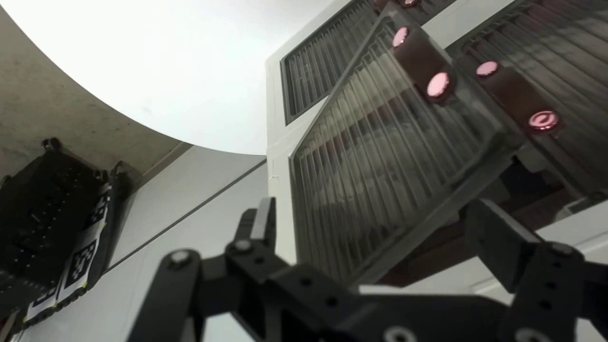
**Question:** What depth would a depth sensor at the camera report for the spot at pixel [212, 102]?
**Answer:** That's 72.4 centimetres.

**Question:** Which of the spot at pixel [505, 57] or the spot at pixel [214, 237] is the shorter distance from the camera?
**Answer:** The spot at pixel [505, 57] is nearer.

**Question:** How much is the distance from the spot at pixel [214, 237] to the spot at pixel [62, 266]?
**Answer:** The distance is about 88.3 centimetres.

